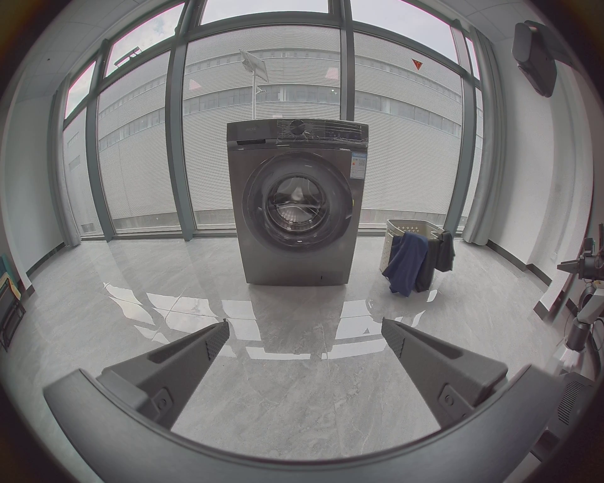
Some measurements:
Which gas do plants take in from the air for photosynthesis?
Carbon dioxide
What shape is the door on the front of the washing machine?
Round
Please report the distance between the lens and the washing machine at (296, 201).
It's about 71 centimeters away.
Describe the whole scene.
A dark grey front-loading appliance stands on a shiny tiled floor in front of tall windows, with a basket of dark fabric beside it. A building with a ribbed facade is visible outside, and the two jaws of a gripper reach in from the bottom of the view.
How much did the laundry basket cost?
The photo doesn't show what the basket cost, so I can't tell.
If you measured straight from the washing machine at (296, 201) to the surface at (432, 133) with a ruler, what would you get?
About 170 centimeters.
